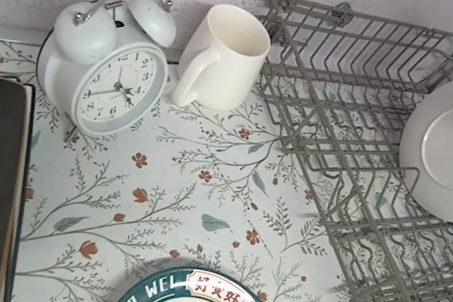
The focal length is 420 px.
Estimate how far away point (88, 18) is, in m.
0.32
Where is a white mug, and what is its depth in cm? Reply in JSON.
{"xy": [226, 50], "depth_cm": 43.7}
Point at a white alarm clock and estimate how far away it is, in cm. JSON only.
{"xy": [100, 69], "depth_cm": 33.8}
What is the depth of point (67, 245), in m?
0.36
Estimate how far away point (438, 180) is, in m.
0.53
